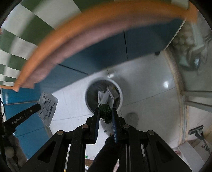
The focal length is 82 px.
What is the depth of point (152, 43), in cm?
37.9
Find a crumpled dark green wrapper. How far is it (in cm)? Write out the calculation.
Location: (105, 112)
Edge pixels: (103, 103), (108, 123)
Size in the image = √((108 − 103)² + (123 − 103)²) = 21 px
Real size ≈ 3.5 cm
Depth = focal length × real size / size in the image = 82 × 3.5 / 21 = 13.7 cm
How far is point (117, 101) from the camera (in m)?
0.55
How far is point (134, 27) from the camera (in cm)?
22.3
